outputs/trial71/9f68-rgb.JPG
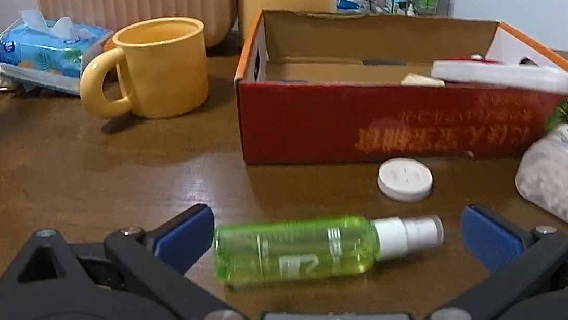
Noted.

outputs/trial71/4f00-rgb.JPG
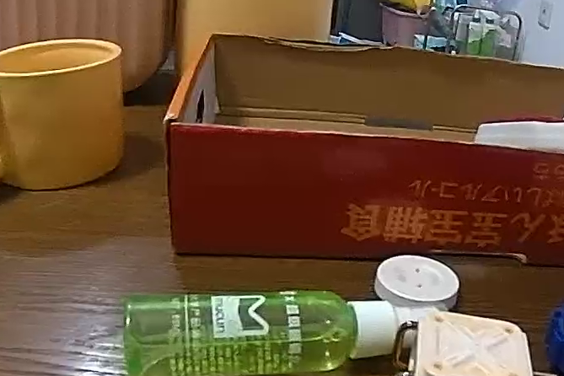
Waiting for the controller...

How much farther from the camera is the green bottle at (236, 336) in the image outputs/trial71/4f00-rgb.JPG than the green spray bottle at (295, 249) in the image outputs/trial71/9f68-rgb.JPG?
34 mm
